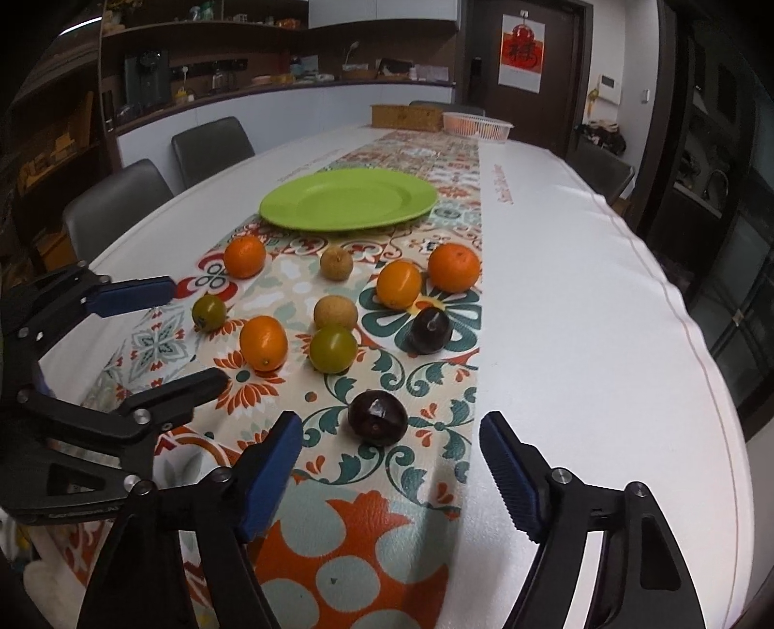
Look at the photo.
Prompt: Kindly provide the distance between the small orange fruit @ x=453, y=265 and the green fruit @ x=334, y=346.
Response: It comes to 4.2 inches.

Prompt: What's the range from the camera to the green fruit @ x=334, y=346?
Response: Close to 6.6 inches.

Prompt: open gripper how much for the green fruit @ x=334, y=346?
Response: Approximately 1.1 inches.

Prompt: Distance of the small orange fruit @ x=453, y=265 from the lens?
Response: 8.4 inches from the camera.

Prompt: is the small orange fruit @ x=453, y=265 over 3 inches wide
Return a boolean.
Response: false

